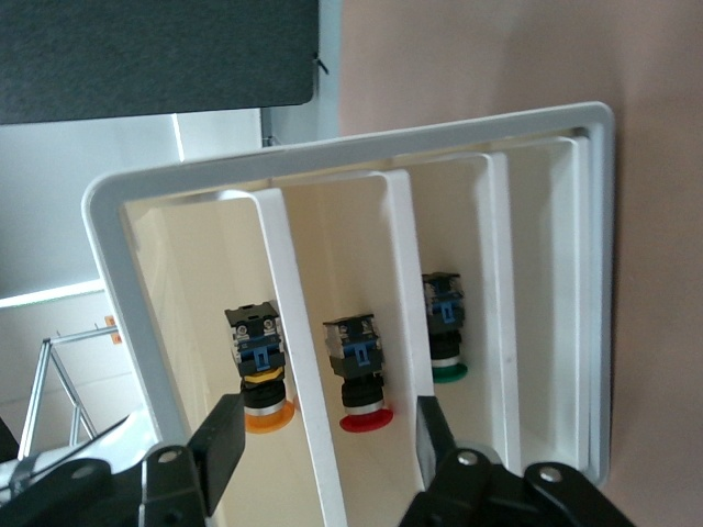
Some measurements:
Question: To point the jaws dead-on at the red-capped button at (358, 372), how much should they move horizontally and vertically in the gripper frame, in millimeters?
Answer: The gripper should go 13 millimeters right and 21 millimeters down.

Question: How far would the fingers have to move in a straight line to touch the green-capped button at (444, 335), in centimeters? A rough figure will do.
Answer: I estimate 17 centimeters.

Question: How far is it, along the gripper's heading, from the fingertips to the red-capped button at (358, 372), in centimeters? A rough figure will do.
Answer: Still 13 centimeters.

